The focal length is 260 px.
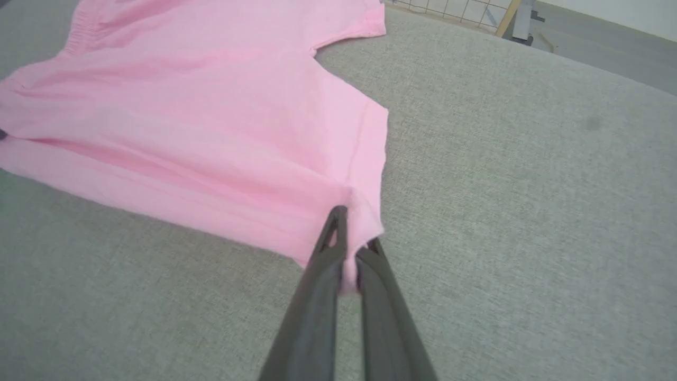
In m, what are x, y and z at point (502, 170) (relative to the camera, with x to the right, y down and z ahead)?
(0.122, -0.013, 0.192)

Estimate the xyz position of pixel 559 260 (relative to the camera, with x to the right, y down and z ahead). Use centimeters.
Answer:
(14.4, 4.6, 16.6)

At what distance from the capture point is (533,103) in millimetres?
221

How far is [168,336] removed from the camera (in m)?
0.16

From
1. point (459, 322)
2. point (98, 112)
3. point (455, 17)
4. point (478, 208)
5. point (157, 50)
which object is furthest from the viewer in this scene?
point (455, 17)

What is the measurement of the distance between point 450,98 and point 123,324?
0.966 feet

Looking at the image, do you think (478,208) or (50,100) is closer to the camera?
(478,208)

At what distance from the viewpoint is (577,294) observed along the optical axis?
157 mm

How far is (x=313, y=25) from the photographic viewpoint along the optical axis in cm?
25.1

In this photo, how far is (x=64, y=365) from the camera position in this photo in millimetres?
160

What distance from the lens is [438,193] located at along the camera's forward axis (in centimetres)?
18.5

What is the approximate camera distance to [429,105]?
21.9cm

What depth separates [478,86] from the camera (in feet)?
0.75

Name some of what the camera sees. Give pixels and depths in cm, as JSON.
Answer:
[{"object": "wooden leg", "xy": [505, 18], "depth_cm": 64.1}, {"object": "grey fabric-covered table", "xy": [528, 211], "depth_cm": 17.9}, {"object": "garment", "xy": [211, 117], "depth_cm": 20.1}]

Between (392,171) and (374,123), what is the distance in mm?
40

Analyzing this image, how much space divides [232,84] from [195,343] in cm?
19.2

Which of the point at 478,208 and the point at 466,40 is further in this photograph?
the point at 466,40

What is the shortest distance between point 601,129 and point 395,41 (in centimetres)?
19.6
